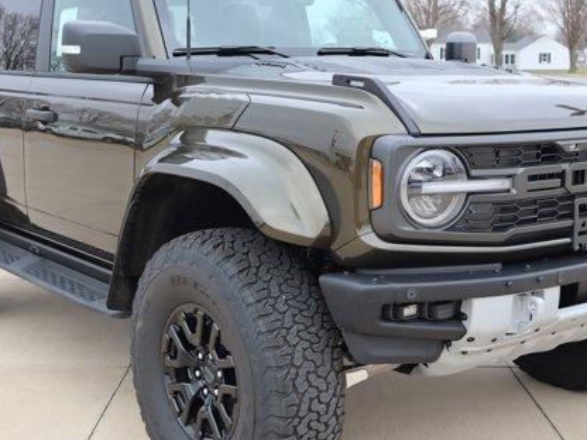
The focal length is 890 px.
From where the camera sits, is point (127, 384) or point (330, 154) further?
point (127, 384)

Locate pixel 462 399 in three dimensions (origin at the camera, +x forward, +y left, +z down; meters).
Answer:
(3.88, -0.74, 0.79)

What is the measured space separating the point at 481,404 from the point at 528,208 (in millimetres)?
1491

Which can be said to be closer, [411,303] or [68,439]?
[411,303]

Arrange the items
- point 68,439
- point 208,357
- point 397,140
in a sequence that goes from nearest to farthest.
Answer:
point 397,140 < point 208,357 < point 68,439

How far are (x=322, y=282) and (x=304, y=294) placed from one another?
173 millimetres

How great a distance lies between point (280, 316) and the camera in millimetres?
2602

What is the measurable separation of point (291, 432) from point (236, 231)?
0.67 metres

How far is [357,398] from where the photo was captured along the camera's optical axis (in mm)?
3898

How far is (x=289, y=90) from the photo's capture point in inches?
110

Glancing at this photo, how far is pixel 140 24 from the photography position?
11.4 ft

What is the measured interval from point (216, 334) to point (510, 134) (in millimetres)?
1099

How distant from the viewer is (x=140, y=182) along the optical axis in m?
3.03

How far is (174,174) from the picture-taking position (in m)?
2.88

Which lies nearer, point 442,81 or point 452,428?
point 442,81

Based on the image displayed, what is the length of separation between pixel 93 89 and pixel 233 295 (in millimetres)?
1376

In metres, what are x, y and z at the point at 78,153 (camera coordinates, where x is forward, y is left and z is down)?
(3.70, 0.90, -0.28)

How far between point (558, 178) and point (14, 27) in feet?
9.58

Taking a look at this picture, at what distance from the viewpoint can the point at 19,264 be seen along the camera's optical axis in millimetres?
4228

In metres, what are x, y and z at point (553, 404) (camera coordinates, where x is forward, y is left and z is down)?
(3.84, -1.13, 0.80)

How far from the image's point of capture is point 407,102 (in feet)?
8.39

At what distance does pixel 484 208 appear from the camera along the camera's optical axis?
2.52m

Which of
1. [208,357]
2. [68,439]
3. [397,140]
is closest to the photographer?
[397,140]
